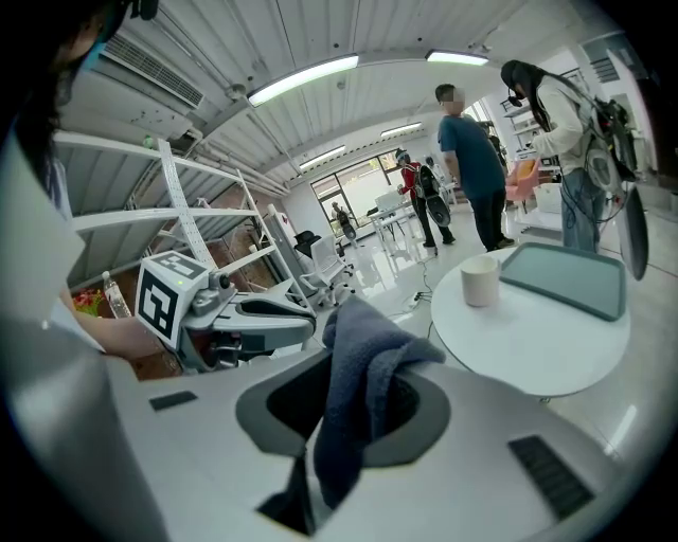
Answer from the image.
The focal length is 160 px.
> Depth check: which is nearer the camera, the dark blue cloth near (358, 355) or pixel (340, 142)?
The dark blue cloth near (358, 355) is the nearer one.
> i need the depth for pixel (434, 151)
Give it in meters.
It's 3.945 m away.
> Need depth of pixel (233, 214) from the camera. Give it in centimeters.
Depth: 113.7 cm.
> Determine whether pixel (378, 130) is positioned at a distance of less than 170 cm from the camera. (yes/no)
no
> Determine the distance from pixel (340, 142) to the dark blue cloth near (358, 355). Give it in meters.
Around 4.435 m.
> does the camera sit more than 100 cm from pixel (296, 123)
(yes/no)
yes
